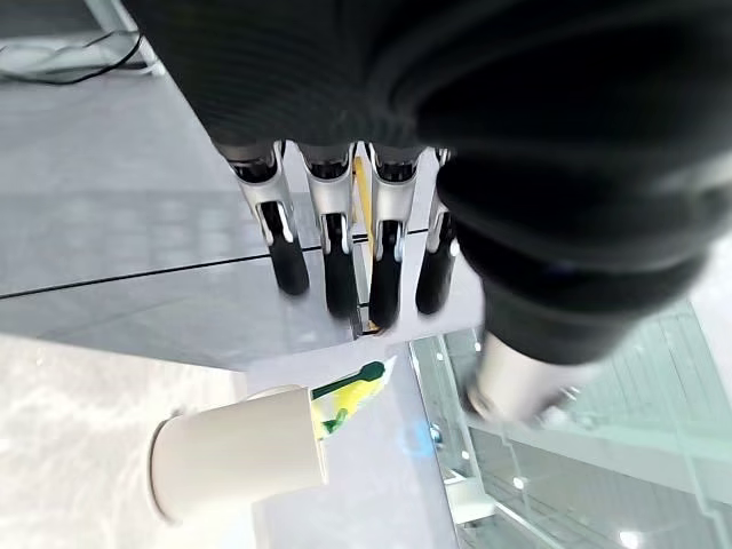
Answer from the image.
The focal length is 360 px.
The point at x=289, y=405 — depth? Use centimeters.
Estimated at 32.2 centimeters.

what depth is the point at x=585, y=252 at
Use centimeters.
Approximately 5.8 centimeters.

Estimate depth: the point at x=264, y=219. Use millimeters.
The point at x=264, y=219 sits about 136 millimeters away.

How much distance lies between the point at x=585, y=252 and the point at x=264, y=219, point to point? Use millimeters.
Close to 111 millimeters.

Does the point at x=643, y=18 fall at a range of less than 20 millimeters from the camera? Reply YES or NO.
NO

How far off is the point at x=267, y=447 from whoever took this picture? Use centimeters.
Roughly 30.0 centimeters.

